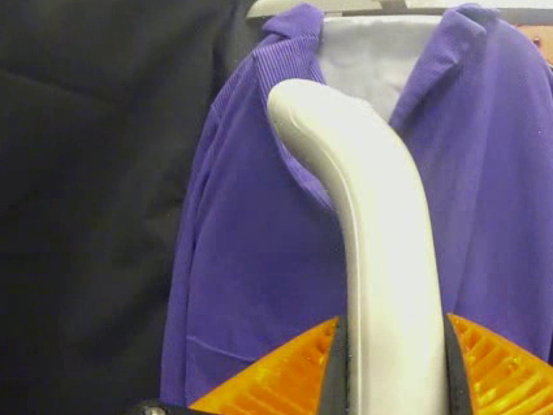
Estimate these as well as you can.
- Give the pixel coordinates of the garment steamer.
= <383, 260>
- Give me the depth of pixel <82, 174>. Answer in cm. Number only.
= 83.7
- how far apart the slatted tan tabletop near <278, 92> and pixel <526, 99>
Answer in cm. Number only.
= no slatted tan tabletop in this image
